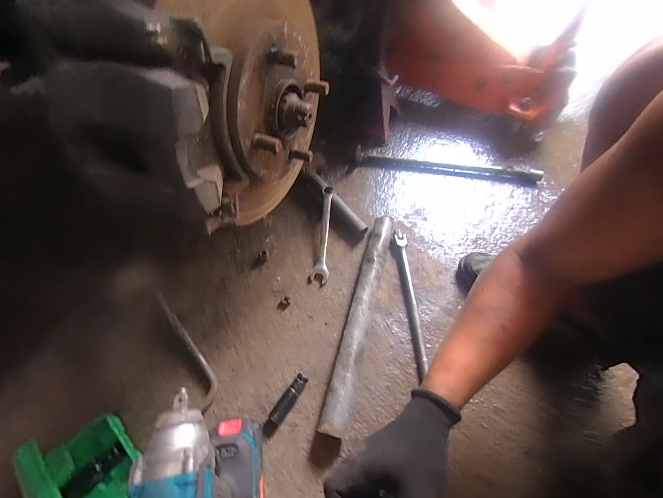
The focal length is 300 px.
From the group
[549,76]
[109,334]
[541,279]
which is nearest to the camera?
[541,279]

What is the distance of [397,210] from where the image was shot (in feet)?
2.298

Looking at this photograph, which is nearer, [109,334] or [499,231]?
[109,334]

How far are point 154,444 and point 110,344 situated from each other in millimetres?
360

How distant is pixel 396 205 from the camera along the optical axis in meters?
0.706

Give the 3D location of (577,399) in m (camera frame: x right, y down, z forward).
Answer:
(0.400, 0.246, 0.482)

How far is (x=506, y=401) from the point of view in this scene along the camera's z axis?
1.580 ft

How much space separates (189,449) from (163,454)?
2.2cm

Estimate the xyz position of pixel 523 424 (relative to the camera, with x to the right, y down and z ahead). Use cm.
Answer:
(30.0, 27.4, 46.2)

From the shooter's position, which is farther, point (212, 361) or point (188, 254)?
point (188, 254)

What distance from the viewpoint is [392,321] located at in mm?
547

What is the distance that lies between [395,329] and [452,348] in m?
0.213

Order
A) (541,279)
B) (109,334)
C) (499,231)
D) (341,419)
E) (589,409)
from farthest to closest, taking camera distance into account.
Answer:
(499,231) → (109,334) → (589,409) → (341,419) → (541,279)

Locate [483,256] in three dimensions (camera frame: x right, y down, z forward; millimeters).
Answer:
(296, 15, 578)

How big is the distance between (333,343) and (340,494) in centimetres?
23.9

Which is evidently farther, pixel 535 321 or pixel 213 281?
pixel 213 281

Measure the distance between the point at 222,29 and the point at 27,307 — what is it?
536 millimetres

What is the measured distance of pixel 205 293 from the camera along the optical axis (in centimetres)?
57.9

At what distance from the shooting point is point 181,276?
1.970 feet

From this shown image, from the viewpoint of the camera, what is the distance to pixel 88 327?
1.723 feet

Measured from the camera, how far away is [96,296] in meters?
0.542

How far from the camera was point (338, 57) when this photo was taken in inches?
30.66

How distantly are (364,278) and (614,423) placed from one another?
45.2cm
